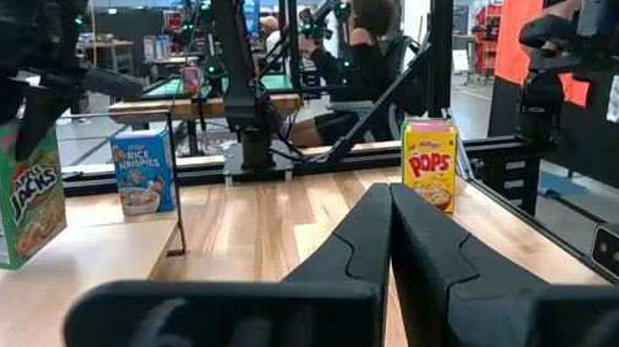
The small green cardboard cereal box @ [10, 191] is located 40.9 cm from the end effector's fingertips.
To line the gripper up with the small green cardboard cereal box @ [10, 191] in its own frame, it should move 32.3 cm left and 11.7 cm down.
